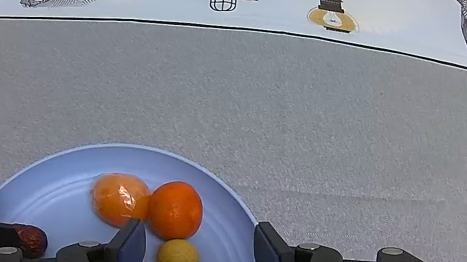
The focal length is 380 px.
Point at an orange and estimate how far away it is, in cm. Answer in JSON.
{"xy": [177, 208], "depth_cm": 22.8}
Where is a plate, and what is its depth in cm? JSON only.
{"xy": [48, 195], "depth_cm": 25.3}
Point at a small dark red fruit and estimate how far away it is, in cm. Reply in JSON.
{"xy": [32, 238], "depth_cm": 22.0}
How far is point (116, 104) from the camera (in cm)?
32.9
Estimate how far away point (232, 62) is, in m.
0.371
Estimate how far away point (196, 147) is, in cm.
30.0
